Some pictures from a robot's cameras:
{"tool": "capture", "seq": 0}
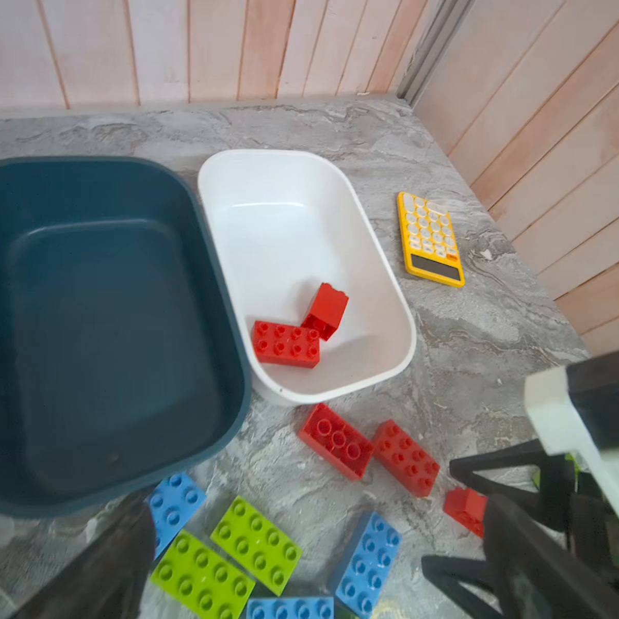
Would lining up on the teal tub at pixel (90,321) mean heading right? No
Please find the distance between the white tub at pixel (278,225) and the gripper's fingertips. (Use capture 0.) The distance separating the white tub at pixel (278,225) from the fingertips is 34.7 centimetres.
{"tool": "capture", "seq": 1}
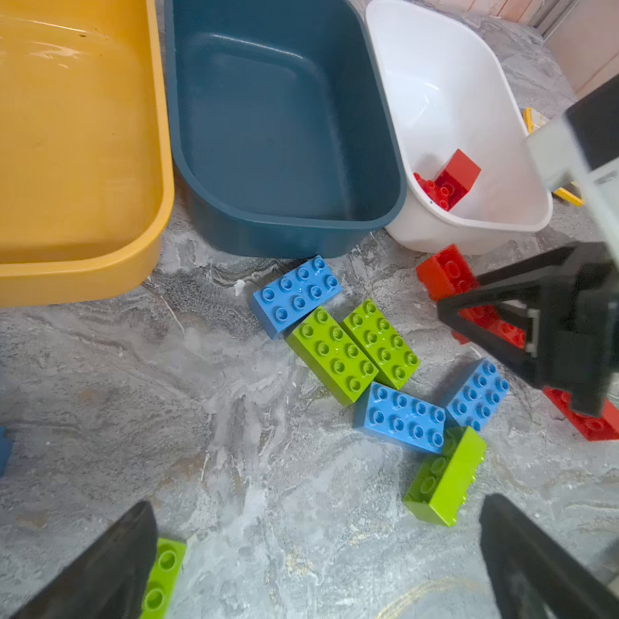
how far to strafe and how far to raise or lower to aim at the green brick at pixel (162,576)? In its own frame, the gripper should go toward the green brick at pixel (162,576) by 8.1 centimetres left and 10.7 centimetres down.
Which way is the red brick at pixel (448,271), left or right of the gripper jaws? The red brick at pixel (448,271) is positioned to the gripper's right.
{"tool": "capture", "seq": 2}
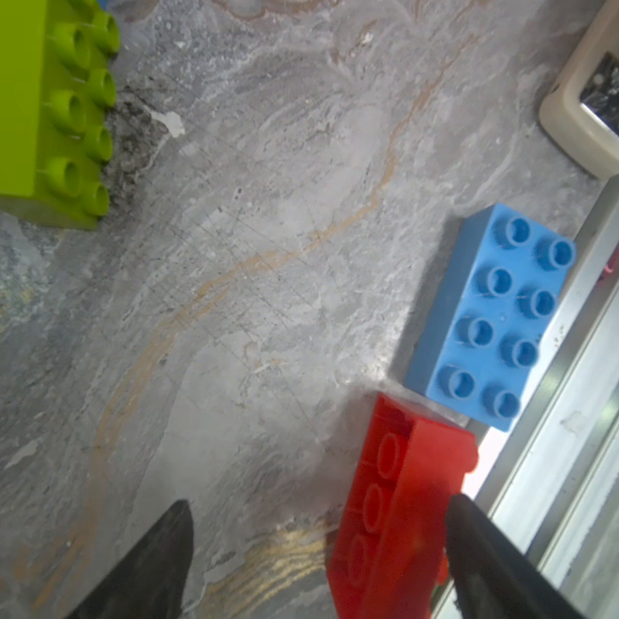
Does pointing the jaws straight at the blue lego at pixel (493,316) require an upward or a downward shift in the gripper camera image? In the wrist camera frame, the gripper points at the blue lego at pixel (493,316) by going up.
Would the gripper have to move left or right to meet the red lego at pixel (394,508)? Horizontally, the red lego at pixel (394,508) is offset from the gripper to the right.
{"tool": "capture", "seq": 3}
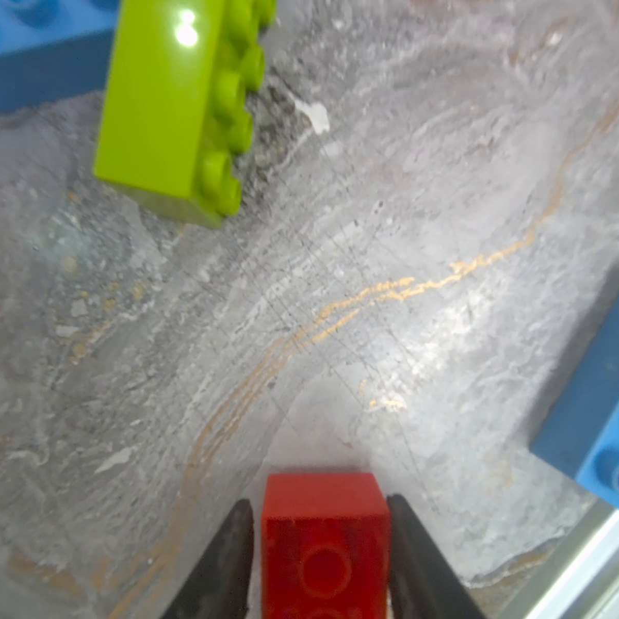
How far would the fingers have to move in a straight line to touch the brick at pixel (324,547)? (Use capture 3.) Distance from the claw tips to the brick at pixel (324,547) is estimated at 1.5 centimetres.
